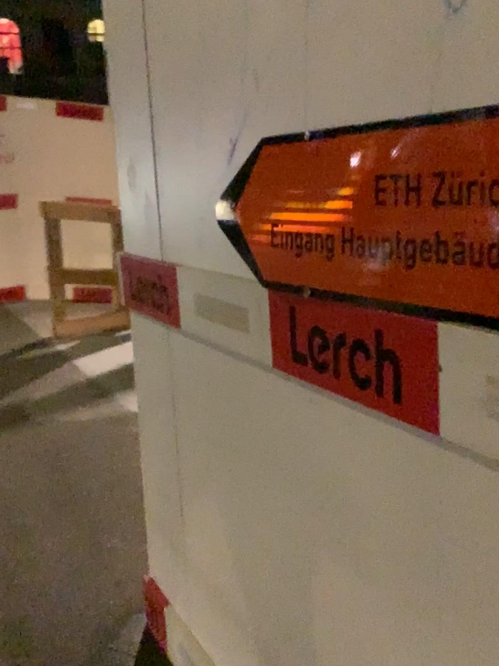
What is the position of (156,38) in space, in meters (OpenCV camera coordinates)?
(-0.20, -0.64, 1.97)

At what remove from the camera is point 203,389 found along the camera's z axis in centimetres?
201

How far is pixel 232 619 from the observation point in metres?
1.97

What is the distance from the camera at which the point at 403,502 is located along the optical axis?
126 cm

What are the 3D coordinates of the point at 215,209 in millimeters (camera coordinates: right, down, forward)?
(-63, -229, 1668)

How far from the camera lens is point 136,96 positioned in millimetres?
2113

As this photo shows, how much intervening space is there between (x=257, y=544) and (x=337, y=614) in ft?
1.09

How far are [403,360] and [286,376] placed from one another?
389mm

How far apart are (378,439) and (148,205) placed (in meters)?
0.99

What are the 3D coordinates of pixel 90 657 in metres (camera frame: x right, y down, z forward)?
(-0.44, 0.91, 2.52)

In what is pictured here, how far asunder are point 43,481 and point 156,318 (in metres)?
2.02

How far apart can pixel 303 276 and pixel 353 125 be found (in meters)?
0.25

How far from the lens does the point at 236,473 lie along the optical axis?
6.12 ft

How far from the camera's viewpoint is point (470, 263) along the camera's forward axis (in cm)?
103

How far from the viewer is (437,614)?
1214 millimetres

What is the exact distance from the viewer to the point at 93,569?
3.08 meters

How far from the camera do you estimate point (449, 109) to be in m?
1.06
